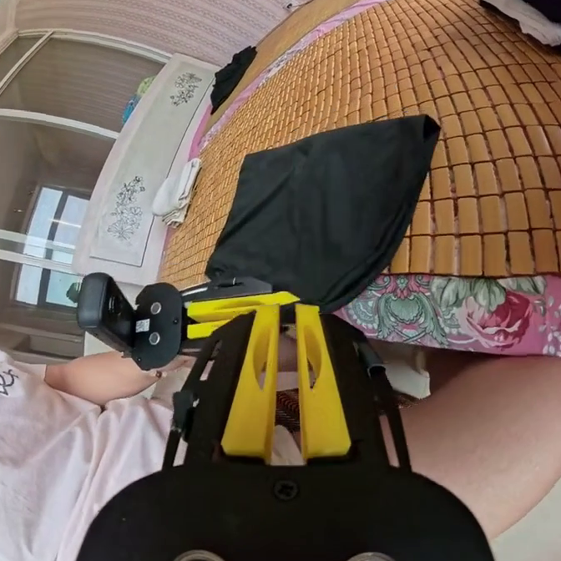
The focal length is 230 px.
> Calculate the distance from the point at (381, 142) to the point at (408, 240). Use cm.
approx. 14.2 centimeters
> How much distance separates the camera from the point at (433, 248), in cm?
approx. 20.4 centimeters
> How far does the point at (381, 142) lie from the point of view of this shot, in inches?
approx. 10.3 inches
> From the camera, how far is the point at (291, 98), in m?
approx. 0.542 meters
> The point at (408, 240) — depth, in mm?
approx. 227 millimeters
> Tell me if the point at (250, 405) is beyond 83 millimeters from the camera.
no
